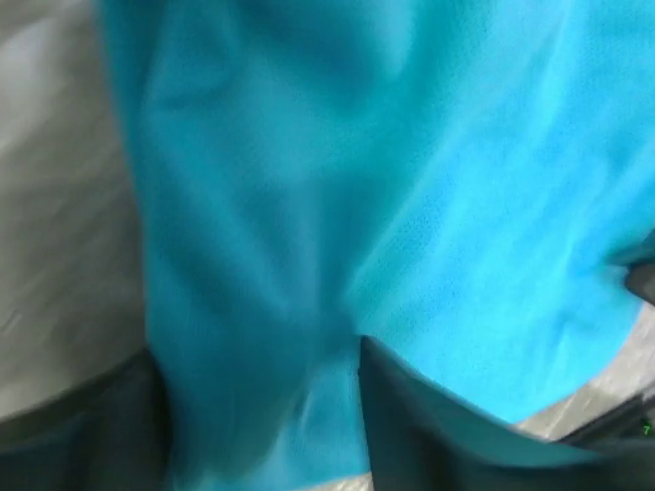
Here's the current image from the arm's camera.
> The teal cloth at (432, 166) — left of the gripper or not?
no
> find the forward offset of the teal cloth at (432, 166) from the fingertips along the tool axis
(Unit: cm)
3.0 centimeters
